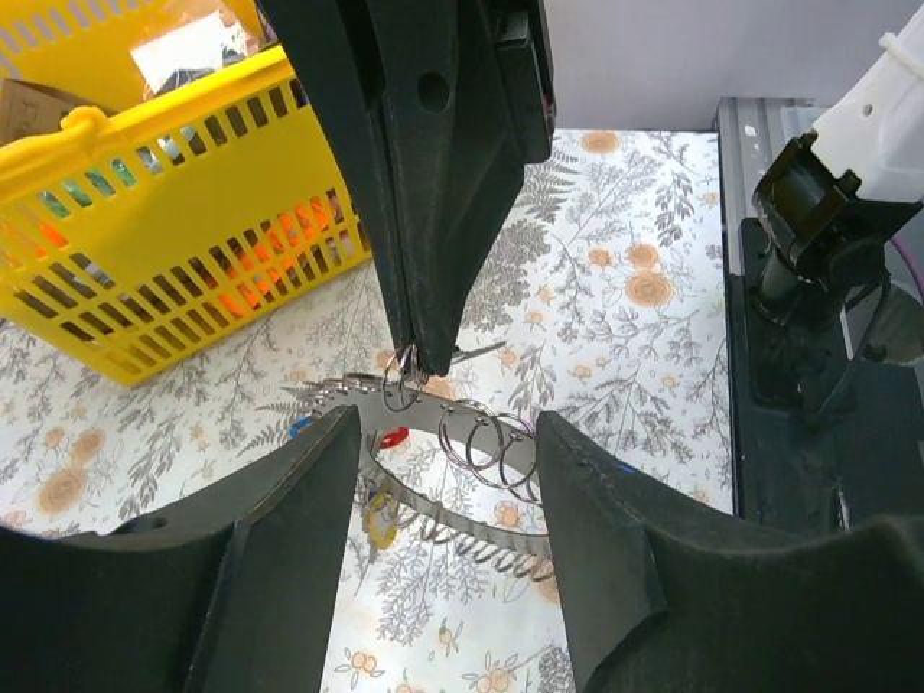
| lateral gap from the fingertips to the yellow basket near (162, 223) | 20.8 centimeters left |
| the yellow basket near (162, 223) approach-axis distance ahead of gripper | 24.8 centimeters |
